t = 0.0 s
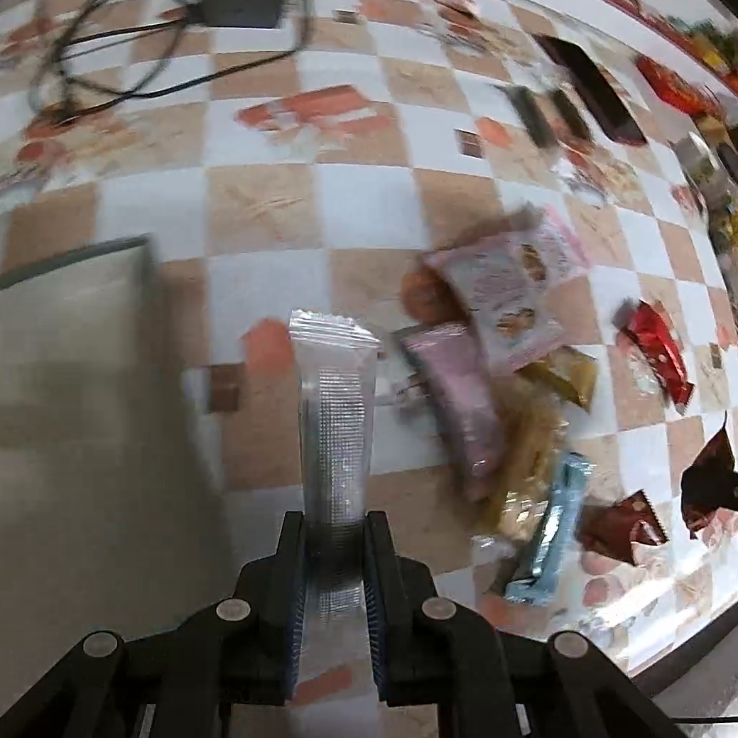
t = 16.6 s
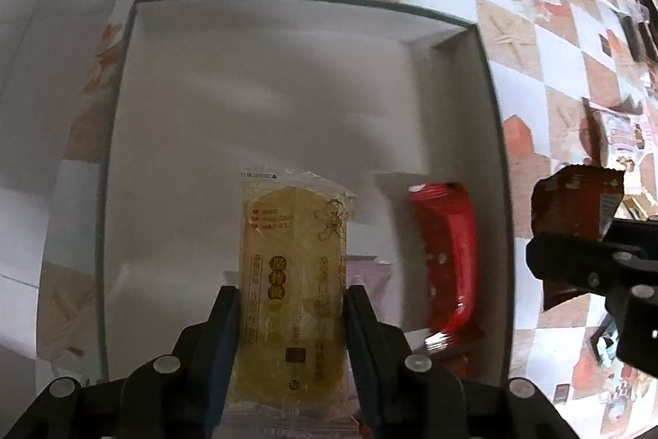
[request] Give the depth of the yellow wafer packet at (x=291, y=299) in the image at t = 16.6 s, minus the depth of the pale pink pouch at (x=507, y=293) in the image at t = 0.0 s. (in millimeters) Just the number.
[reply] -119
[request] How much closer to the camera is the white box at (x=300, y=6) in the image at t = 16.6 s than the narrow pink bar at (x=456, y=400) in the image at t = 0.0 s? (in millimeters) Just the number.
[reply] 56
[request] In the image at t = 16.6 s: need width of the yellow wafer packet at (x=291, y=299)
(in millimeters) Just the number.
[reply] 35
